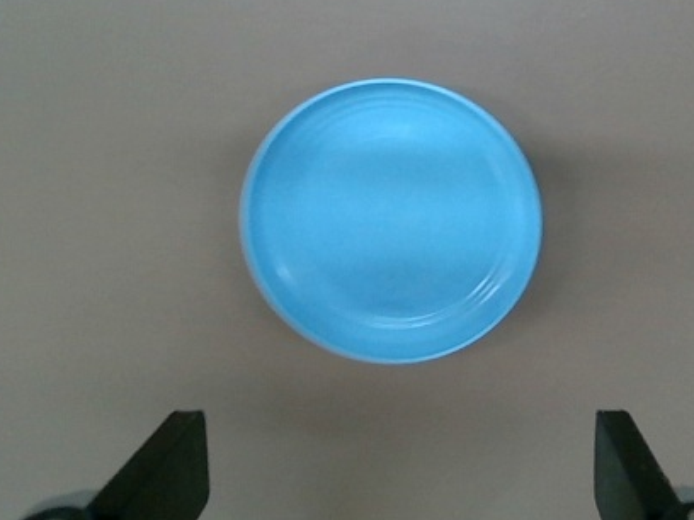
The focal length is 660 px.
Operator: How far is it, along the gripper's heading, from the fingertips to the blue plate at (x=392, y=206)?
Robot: ~0.289 m
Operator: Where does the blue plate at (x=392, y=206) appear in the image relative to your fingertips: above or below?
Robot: above
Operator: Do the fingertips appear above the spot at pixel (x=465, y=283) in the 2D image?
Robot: no
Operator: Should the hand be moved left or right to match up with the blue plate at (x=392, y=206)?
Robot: left
